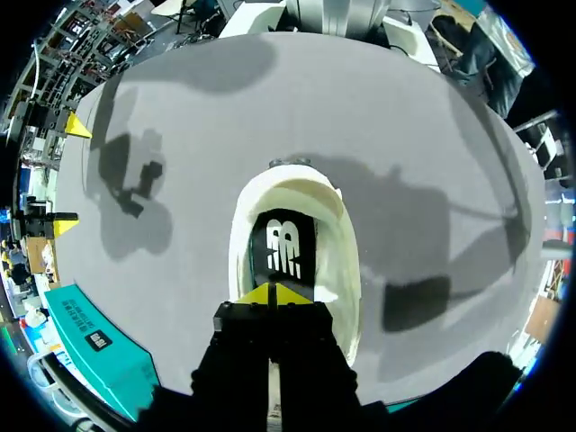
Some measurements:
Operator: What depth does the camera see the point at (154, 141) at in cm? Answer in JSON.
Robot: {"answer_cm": 22.4}
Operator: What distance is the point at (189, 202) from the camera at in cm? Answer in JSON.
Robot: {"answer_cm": 21.5}
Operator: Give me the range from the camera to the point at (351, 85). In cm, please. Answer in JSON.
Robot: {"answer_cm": 18.8}
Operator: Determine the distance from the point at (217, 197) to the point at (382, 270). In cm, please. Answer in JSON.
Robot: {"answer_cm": 20.6}
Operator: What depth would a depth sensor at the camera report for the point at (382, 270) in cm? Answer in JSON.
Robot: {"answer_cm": 18.8}
